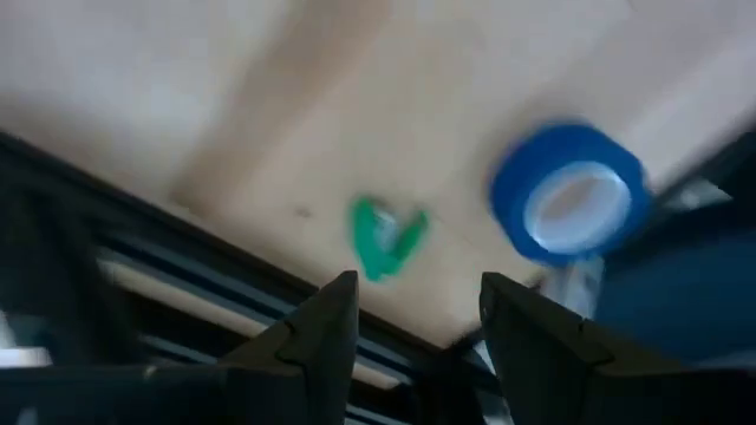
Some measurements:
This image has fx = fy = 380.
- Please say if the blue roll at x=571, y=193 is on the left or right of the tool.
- It's right for the blue roll at x=571, y=193.
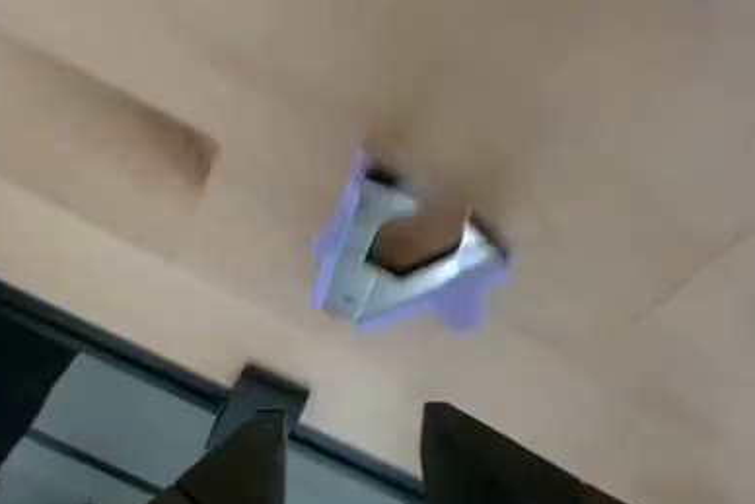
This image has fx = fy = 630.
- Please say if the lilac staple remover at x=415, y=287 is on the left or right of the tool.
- It's right for the lilac staple remover at x=415, y=287.
